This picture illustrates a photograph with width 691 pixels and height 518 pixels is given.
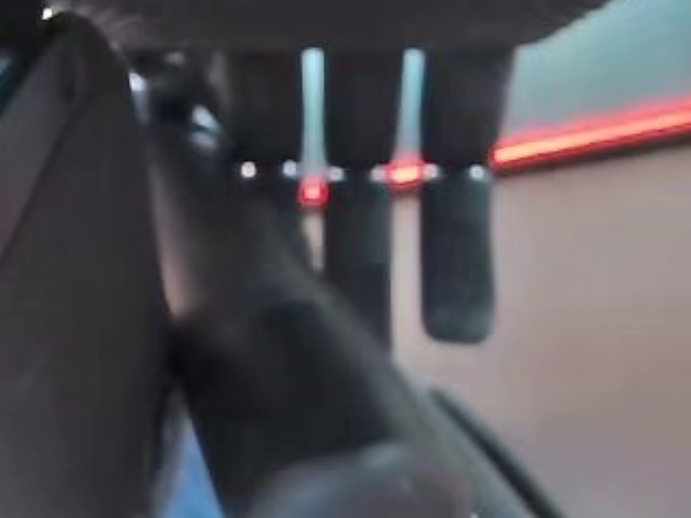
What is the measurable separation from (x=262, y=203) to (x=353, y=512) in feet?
0.17

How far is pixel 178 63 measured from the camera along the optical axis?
11.5 cm

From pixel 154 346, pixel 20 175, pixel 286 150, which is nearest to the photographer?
pixel 20 175

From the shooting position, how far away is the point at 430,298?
14.7 cm

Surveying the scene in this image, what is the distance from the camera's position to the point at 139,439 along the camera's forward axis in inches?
3.12

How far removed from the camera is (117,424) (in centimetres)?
7.5

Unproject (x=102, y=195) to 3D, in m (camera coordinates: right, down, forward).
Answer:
(-0.027, -0.007, 0.068)

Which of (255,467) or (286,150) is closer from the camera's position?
(255,467)

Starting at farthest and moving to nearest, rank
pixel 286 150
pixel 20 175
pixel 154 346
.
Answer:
pixel 286 150 > pixel 154 346 > pixel 20 175

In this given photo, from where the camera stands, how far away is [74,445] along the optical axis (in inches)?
2.80

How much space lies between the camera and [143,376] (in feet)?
0.26

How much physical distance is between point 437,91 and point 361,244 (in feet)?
0.12

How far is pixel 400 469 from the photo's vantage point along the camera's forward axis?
0.249ft

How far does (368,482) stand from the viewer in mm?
75

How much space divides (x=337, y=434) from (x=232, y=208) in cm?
4.5

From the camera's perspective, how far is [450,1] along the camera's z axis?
0.246 ft

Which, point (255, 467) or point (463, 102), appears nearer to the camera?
point (255, 467)

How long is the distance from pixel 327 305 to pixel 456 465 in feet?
0.09

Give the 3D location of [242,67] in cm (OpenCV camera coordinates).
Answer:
(-1.9, -3.5, 11.5)

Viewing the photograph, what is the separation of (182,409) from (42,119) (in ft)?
0.14

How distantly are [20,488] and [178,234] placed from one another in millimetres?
44

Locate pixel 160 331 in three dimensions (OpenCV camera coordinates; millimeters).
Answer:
(-24, 9, 81)

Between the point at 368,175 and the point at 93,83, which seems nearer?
the point at 93,83
